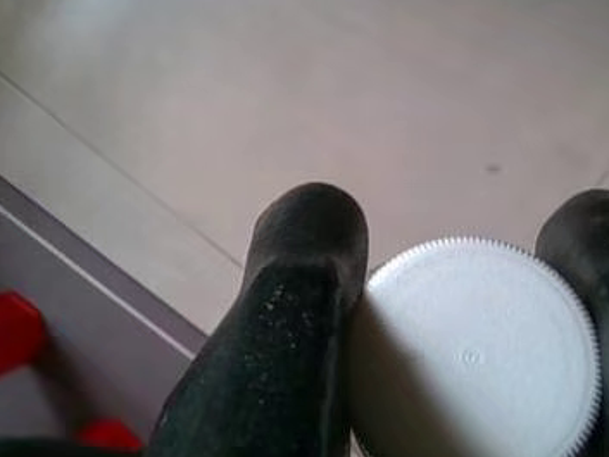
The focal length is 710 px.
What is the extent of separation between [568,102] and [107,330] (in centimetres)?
50.9

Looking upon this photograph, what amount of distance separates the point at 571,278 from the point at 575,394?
0.059 feet

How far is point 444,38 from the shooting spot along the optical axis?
0.584 metres

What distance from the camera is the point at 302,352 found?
6.4 centimetres

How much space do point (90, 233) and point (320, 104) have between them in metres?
0.280

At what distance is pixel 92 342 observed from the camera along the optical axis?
768mm

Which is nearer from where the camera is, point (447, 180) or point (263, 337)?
point (263, 337)

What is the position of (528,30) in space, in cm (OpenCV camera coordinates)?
(18.7, -16.6, 56.0)

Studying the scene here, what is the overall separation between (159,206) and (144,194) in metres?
0.020

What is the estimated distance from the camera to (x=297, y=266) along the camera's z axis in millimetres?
75

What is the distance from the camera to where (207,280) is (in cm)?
71.1

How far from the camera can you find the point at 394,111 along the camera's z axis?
2.001ft

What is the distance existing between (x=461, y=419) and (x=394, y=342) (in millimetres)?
11

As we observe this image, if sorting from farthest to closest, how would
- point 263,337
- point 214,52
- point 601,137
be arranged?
point 214,52 → point 601,137 → point 263,337

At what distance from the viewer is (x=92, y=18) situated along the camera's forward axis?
0.707 metres

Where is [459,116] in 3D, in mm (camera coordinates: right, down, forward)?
(134, -97, 591)

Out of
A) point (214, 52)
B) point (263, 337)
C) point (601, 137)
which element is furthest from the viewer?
point (214, 52)

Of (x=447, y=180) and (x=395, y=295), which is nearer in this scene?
(x=395, y=295)

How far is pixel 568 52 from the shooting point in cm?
55.3

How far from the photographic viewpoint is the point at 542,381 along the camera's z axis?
0.070 meters

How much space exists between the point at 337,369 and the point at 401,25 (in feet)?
1.860

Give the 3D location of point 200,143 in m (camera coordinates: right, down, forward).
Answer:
(-0.096, -0.081, 0.685)
